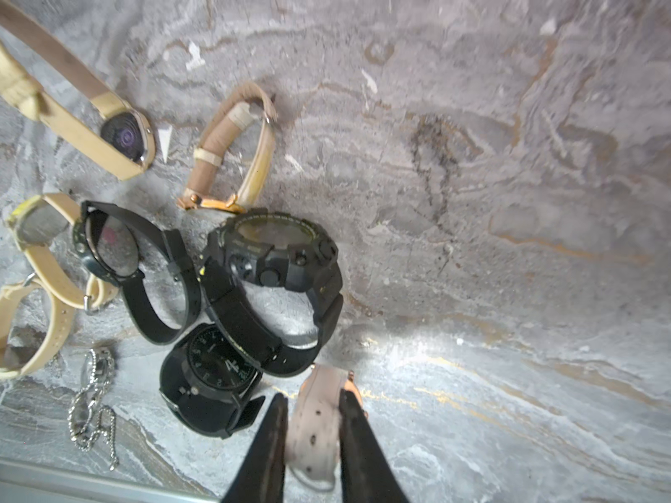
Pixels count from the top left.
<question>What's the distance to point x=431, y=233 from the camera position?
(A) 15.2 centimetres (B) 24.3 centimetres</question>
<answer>A</answer>
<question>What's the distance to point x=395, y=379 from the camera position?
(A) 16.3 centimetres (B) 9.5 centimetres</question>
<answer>A</answer>
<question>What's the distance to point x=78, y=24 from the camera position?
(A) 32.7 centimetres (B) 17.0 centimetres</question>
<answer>B</answer>
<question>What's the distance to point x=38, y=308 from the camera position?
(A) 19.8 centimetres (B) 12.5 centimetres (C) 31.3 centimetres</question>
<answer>A</answer>
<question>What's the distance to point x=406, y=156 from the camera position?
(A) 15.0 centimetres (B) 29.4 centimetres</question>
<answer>A</answer>
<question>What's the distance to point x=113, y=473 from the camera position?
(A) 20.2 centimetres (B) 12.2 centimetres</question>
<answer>A</answer>
